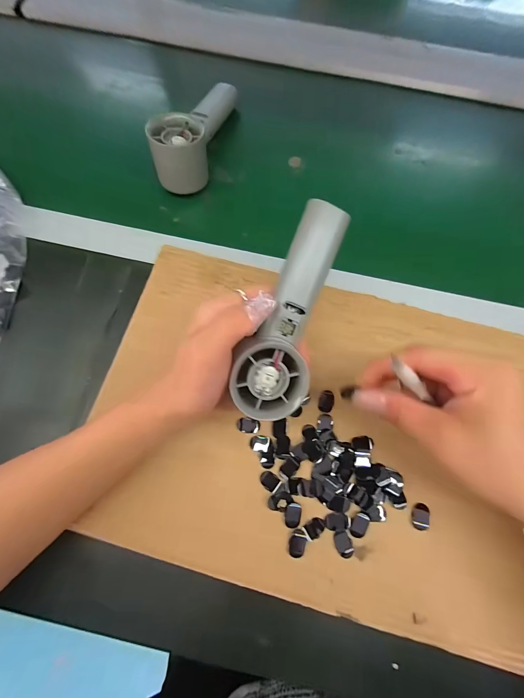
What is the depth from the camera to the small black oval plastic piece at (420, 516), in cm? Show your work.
Opposite edges: (420, 502), (420, 530)
Real size parallel to the image plane: about 2.3 cm
Apparent size = 530 - 502 = 28 px
Focal length: about 320 px
Depth = focal length * real size / apparent size = 320 * 2.3 / 28 = 26.3 cm
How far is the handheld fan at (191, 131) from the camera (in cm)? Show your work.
Opposite edges: (220, 82), (178, 195)
Real size parallel to the image plane: about 13.6 cm
Apparent size = sqrt((220 - 178)^2 + (195 - 82)^2) = 121 px
Depth = focal length * real size / apparent size = 320 * 13.6 / 121 = 36.0 cm
